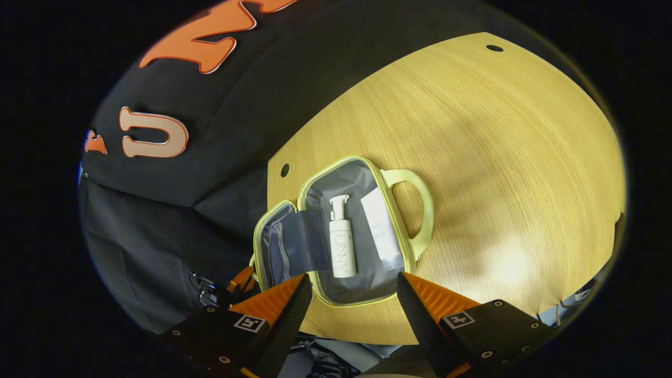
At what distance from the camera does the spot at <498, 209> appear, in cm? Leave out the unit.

21.3

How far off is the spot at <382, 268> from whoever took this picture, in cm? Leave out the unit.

32.6

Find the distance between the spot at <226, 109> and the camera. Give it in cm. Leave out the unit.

40.8

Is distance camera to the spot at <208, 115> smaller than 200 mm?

No

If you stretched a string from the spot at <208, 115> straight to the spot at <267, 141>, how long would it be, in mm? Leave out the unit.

251

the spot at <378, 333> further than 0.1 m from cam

Yes

